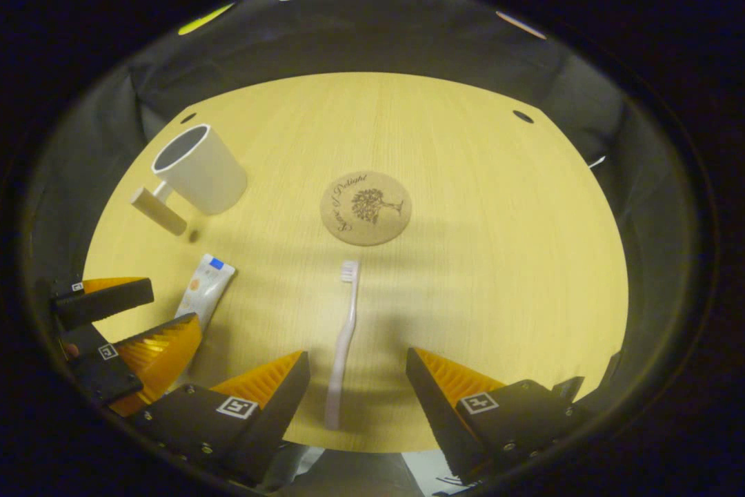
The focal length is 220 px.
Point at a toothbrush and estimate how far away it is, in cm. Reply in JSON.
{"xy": [351, 266], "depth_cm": 20.3}
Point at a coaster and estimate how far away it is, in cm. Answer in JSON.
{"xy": [366, 201], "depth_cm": 22.2}
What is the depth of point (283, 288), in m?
0.20
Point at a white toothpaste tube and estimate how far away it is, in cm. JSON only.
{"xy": [213, 273], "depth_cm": 18.7}
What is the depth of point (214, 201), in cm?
20.6
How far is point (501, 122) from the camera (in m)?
0.28
